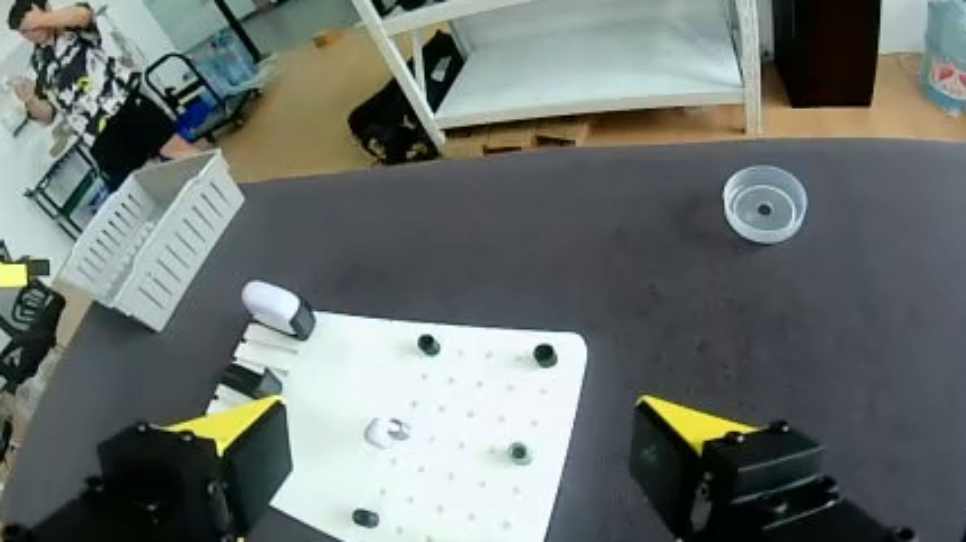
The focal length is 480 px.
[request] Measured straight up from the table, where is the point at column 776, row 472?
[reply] Approx. 175 mm.
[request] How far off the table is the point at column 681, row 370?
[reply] Approx. 0 mm.
